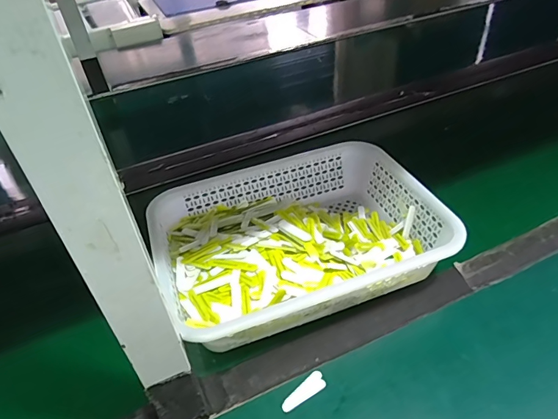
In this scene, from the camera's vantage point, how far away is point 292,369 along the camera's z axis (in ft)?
1.471

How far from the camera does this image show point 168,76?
115.3cm

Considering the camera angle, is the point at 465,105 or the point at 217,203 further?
the point at 465,105

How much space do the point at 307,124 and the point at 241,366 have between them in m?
0.556

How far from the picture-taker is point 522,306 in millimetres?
488

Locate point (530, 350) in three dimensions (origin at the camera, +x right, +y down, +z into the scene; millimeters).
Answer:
(273, 153, 447)

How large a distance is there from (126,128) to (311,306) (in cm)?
94.2

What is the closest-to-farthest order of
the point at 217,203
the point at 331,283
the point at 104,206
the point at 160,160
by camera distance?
the point at 104,206 → the point at 331,283 → the point at 217,203 → the point at 160,160

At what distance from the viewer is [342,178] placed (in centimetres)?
66.7

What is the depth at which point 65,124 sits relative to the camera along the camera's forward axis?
0.207 m

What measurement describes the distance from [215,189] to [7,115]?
0.418 metres

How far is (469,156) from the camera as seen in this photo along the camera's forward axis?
6.830 ft

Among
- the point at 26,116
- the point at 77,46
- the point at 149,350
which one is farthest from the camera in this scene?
the point at 77,46

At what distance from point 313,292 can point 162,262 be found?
182mm

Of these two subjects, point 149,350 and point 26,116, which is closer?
point 26,116

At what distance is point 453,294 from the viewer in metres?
0.507

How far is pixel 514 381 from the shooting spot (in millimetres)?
419

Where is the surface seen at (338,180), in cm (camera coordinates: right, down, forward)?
(9.7, -4.7, 66.7)

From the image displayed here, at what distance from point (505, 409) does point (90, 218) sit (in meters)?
0.412

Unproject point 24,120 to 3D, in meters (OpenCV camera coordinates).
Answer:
(-0.123, -0.043, 0.199)

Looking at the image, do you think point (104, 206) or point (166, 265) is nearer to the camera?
point (104, 206)

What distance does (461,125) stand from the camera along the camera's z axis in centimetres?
200.1

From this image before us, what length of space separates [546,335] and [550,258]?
115 mm
